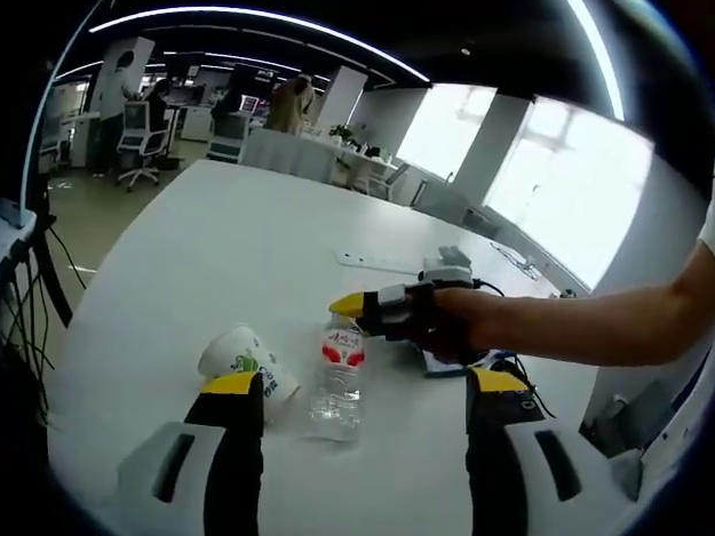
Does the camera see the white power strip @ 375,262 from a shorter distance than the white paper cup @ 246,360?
nope
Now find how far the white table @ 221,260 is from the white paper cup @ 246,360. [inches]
Best guess: 9.4 inches.
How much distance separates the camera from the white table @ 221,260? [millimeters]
I'd estimate 357 millimeters.
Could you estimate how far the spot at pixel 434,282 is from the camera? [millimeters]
The camera is 284 millimeters from the spot at pixel 434,282.
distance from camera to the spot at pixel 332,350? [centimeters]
23.9 centimeters from the camera.
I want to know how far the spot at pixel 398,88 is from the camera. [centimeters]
Maybe 449.2 centimeters.
